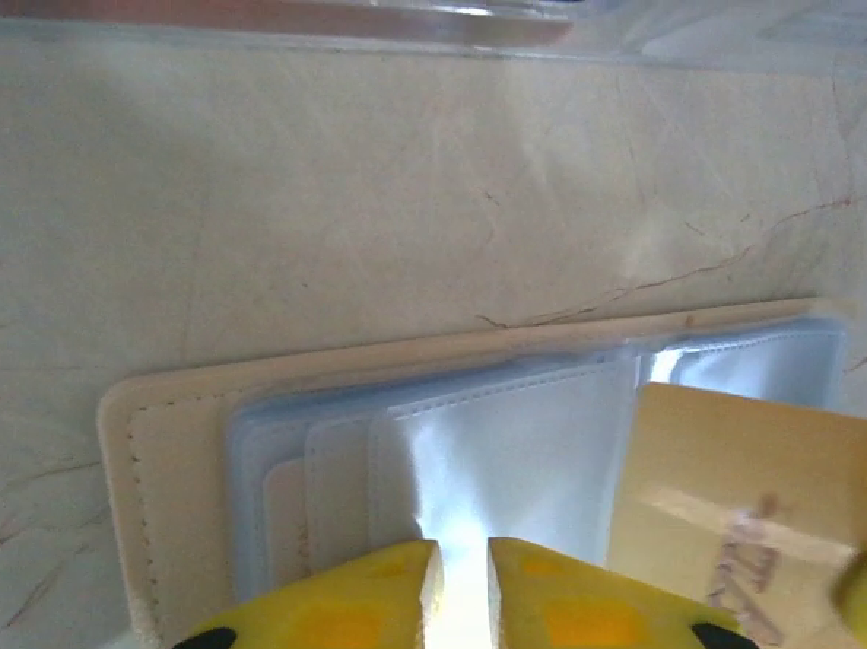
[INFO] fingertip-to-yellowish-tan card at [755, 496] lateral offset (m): right by 0.051
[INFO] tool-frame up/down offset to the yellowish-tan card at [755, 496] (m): up by 0.007
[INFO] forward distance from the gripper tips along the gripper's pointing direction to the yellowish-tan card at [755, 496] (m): 0.009
